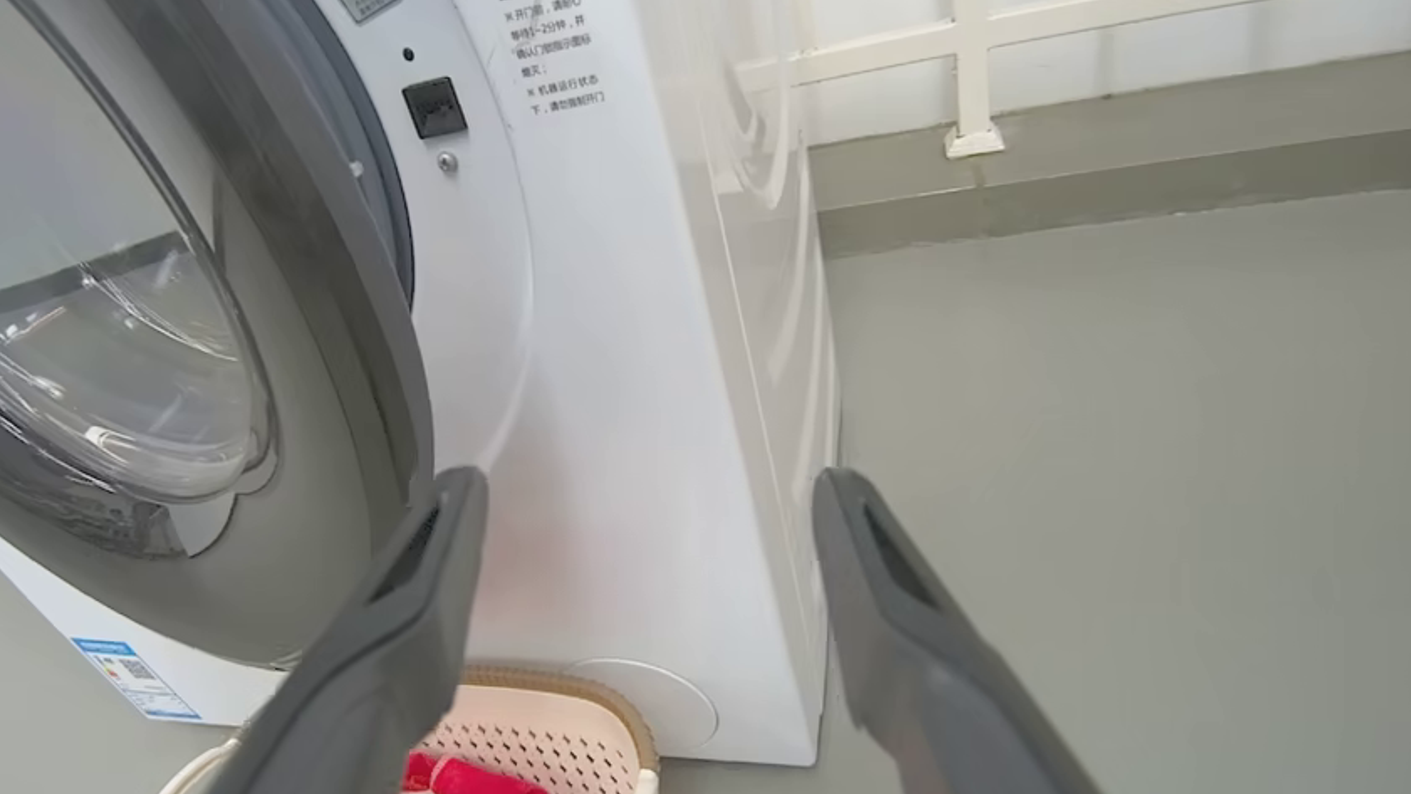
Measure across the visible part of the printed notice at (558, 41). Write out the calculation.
True span ≈ 3.3 cm
Edge pixels: (510, 52), (593, 34)
Apparent span = √((593 - 510)² + (52 - 34)²) = 85 px
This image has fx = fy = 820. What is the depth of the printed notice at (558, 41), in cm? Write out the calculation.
Depth = focal length · true span / apparent span = 820 · 3.3 / 85 = 31.8 cm
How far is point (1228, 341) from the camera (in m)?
0.849
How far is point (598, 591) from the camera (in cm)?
49.9
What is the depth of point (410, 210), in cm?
39.0
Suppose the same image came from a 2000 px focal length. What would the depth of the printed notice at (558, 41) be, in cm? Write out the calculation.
Depth = focal length · true span / apparent span = 2000 · 3.3 / 85 = 77.6 cm
